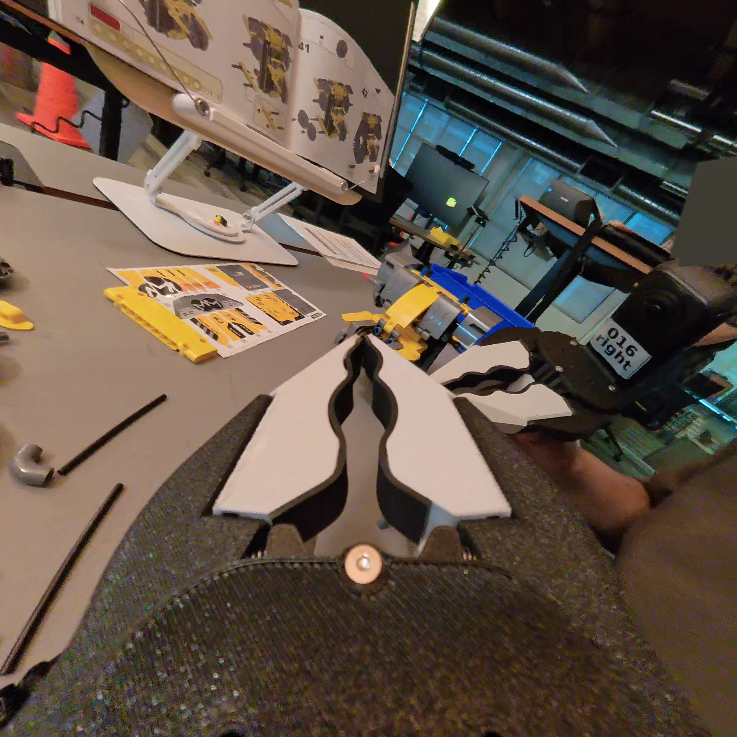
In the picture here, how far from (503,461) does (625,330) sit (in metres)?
0.209

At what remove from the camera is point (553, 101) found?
168.46 inches

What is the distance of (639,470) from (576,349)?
4.127 meters

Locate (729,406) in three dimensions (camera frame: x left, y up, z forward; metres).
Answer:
(-4.614, -0.483, 3.948)

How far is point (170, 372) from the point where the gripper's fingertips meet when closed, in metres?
0.152

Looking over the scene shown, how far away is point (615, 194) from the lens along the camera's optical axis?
4.940m

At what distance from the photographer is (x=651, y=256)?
1337 mm

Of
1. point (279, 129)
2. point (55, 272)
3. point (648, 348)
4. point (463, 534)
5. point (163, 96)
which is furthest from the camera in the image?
point (279, 129)

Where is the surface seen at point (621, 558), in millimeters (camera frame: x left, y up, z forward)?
(-199, -150, 243)

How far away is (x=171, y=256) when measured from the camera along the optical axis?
1.092 feet

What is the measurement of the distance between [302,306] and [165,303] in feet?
0.534

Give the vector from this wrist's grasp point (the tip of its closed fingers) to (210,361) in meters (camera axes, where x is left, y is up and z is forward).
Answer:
(0.124, -0.009, 0.091)

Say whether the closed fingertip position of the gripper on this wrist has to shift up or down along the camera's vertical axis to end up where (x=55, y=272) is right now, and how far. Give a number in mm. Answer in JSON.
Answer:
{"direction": "up", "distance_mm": 57}

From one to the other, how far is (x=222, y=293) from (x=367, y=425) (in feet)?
0.681

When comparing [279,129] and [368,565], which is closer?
[368,565]

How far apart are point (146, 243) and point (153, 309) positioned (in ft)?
0.443

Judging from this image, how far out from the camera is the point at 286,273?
0.461m

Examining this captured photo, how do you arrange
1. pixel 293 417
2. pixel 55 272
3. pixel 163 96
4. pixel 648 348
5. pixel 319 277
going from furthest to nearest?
pixel 319 277
pixel 163 96
pixel 55 272
pixel 648 348
pixel 293 417

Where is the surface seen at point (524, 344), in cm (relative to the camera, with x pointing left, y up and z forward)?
(-11.8, 1.8, 23.4)

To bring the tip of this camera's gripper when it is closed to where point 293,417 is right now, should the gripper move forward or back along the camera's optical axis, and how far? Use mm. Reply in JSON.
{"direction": "back", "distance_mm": 65}

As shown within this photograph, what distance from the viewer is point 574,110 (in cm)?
419.3

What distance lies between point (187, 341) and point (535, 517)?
249mm

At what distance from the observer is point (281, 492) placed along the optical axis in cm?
6.8

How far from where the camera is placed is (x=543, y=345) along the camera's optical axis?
9.23 inches

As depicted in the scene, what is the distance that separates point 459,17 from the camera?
4176 millimetres

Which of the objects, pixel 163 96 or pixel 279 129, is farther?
pixel 279 129

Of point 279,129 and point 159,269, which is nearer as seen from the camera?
point 159,269
